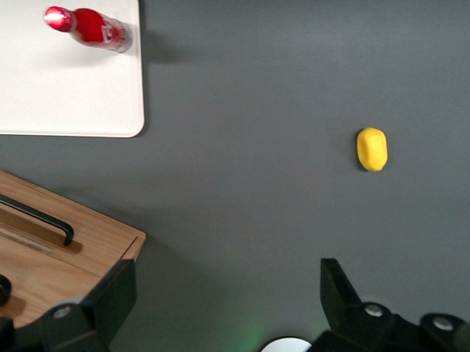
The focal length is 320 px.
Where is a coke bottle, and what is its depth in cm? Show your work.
Position in the image: (90, 27)
Edges: (78, 42), (93, 10)
Size in the image = sqrt((93 - 78)^2 + (42 - 10)^2) = 35 px
Actual size: about 4.9 cm
Distance from the camera = focal length * actual size / size in the image = 320 * 4.9 / 35 = 44.8 cm
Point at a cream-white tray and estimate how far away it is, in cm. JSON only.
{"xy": [53, 84], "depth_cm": 57.2}
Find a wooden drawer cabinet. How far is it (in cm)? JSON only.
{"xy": [28, 246], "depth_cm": 46.6}
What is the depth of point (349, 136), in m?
0.596
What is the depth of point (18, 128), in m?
0.592
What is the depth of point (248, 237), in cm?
64.8
